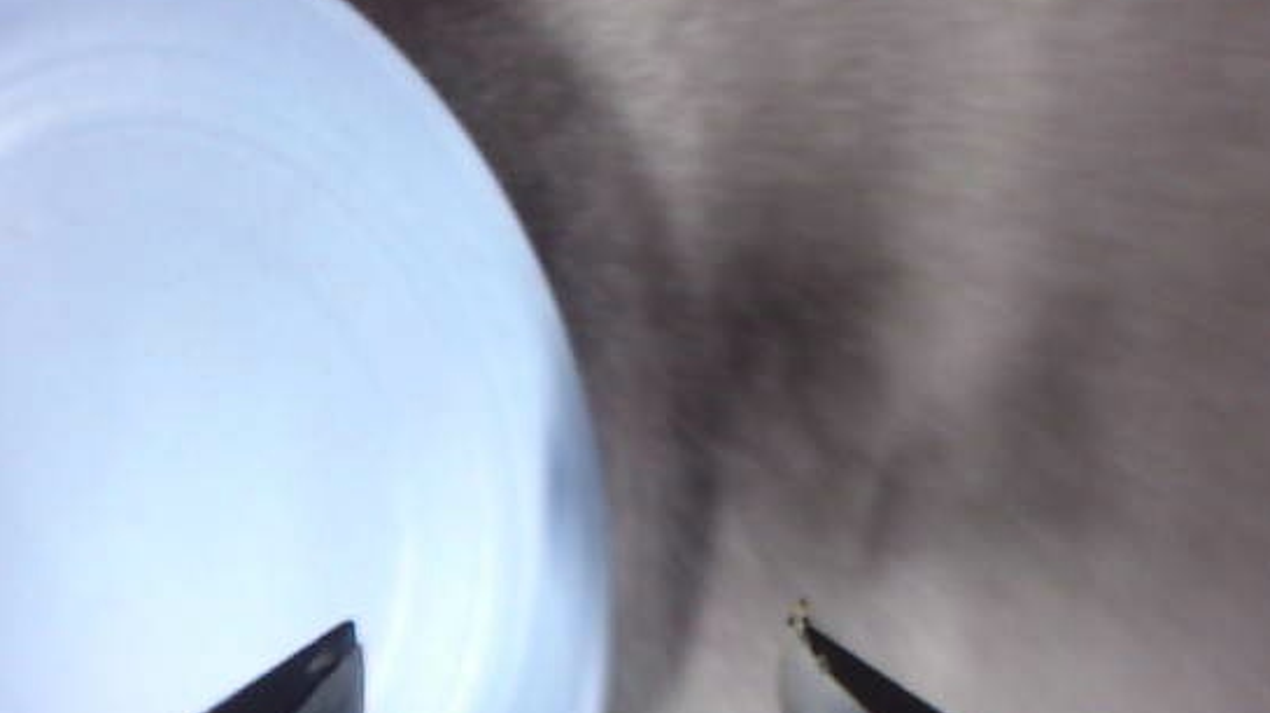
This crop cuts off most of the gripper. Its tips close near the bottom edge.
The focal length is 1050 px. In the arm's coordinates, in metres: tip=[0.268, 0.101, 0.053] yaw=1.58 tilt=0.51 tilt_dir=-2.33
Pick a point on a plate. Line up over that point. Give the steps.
Plate: at (194, 366)
Spot straight below the gripper: (688, 626)
Offset right in the image: about -0.093 m
Offset up in the image: about 0.041 m
Image right, in the arm's axes = (cos(yaw), sin(yaw)) = (cos(1.58), sin(1.58)) = (-0.009, 1.000)
Image up, in the arm's axes = (-sin(yaw), cos(yaw)) = (-1.000, -0.009)
Move = offset right * image right + offset up * image up = -0.093 * (-0.009, 1.000) + 0.041 * (-1.000, -0.009) = (-0.040, -0.093) m
Goal = tip + move = (0.268, 0.101) + (-0.040, -0.093) = (0.228, 0.008) m
Distance to move = sqrt((-0.040)^2 + (-0.093)^2) = 0.101 m
Lined up already (within 0.02 m)? 0.101 >= 0.02, so no
